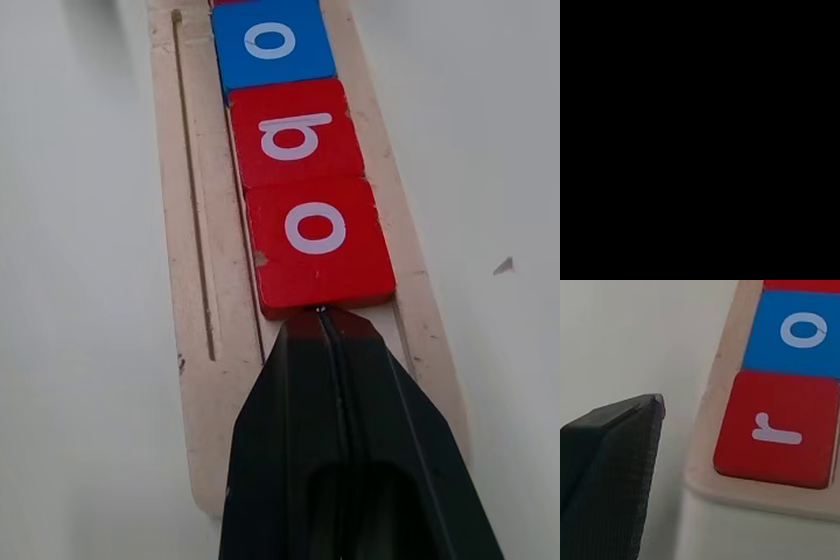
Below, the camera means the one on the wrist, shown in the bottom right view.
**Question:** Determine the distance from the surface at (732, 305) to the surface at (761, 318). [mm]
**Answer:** 16 mm.

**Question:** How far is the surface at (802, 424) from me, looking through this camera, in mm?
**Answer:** 135 mm.

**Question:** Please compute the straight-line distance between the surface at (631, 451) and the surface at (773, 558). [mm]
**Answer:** 58 mm.

